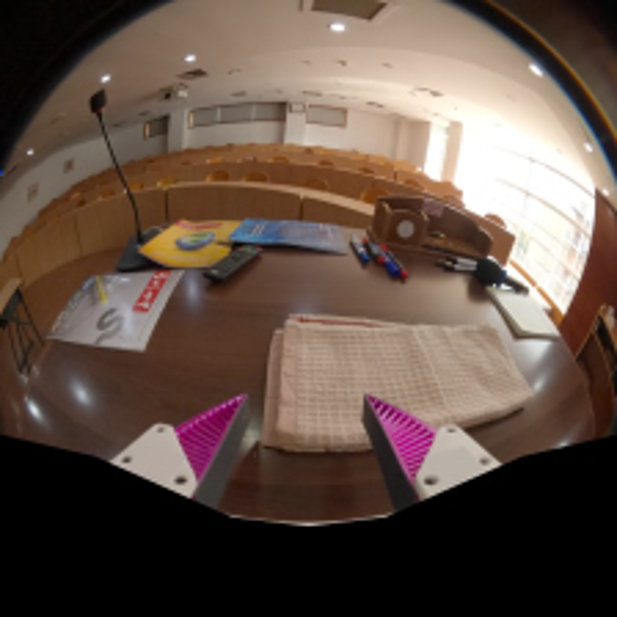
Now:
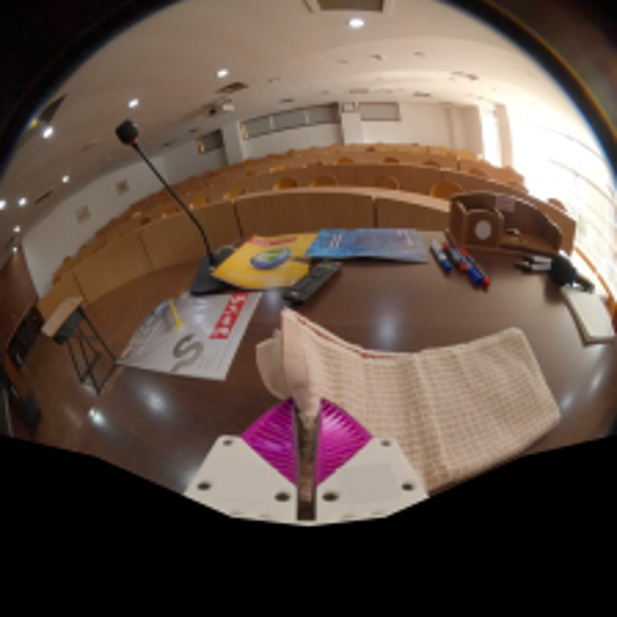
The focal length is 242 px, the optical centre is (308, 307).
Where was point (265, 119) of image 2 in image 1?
[213, 110]
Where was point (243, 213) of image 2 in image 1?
[173, 201]
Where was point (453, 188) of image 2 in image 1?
[382, 193]
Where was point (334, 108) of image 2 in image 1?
[282, 107]
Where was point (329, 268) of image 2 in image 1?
[249, 252]
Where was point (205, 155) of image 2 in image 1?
[148, 140]
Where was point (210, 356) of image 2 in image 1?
[131, 328]
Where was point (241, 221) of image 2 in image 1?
[169, 209]
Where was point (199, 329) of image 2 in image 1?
[123, 303]
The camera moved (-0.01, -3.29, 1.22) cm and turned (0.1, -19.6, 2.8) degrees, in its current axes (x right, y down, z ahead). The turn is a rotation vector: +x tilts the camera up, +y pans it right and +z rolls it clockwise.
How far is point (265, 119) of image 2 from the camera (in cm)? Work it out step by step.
Same point in image 1: (213, 110)
Lens distortion: too large to triangulate
Depth by eye ≈ 542.0 cm
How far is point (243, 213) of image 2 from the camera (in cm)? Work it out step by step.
Same point in image 1: (173, 201)
Lens distortion: too large to triangulate
Depth by eye ≈ 258.0 cm
